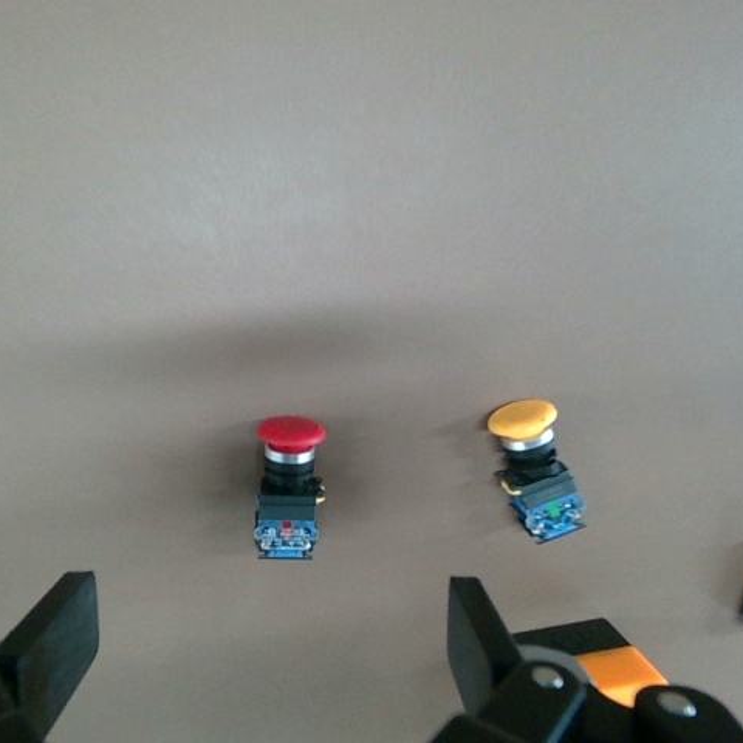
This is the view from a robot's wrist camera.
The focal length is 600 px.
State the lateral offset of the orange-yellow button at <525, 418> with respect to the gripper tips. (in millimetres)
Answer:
Right by 133 millimetres.
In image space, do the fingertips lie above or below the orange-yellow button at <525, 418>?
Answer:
Below.
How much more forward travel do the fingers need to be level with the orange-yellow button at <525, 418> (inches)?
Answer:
Approximately 7.2 inches.
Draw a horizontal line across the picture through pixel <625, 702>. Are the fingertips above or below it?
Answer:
Above.
